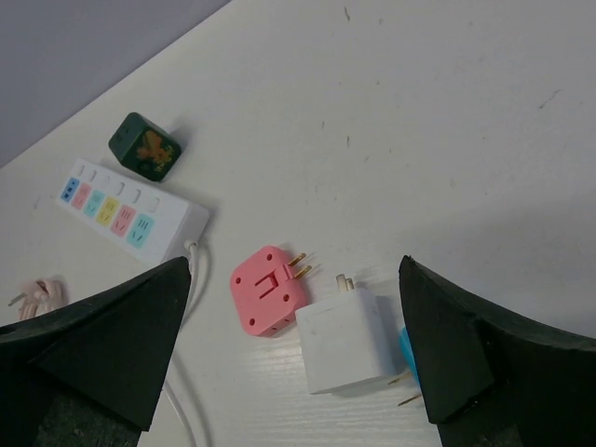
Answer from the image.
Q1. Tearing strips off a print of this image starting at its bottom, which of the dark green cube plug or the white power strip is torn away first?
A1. the white power strip

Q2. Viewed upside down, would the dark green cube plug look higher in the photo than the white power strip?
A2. no

